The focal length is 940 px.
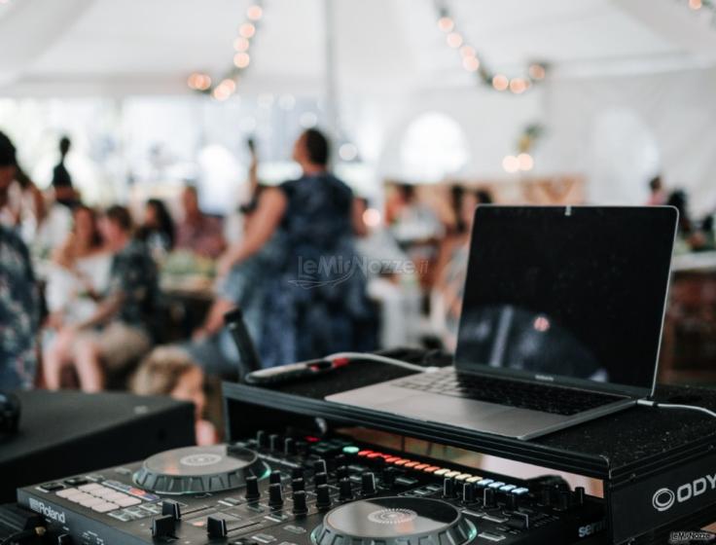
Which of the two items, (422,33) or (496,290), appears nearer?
(496,290)

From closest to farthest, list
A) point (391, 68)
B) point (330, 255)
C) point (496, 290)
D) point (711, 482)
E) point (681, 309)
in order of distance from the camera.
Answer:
point (711, 482)
point (496, 290)
point (330, 255)
point (681, 309)
point (391, 68)

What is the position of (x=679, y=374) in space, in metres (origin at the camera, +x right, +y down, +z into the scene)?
(1.70, 0.54, 4.94)

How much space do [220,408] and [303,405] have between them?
103 inches

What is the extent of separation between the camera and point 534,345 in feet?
3.87

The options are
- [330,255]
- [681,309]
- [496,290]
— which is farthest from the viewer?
[681,309]

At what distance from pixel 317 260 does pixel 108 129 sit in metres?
3.69

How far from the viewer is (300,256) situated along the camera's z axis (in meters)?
3.00

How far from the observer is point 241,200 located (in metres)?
4.95

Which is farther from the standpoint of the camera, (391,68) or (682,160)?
(391,68)

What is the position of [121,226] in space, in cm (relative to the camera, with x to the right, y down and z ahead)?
(-106, -21, 418)

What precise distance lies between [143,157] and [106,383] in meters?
2.55

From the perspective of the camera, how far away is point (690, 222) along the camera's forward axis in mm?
5352

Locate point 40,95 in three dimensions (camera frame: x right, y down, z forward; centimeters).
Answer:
(-187, -104, 552)

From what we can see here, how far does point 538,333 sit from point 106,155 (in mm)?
5160

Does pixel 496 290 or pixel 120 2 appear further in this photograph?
pixel 120 2

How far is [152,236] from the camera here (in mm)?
4531

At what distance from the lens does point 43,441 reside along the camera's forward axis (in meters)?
1.31

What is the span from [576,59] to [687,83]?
750 millimetres

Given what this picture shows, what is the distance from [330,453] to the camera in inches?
44.6

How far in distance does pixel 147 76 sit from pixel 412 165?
2217mm

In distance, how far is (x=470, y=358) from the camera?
4.06ft

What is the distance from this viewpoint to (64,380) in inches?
163
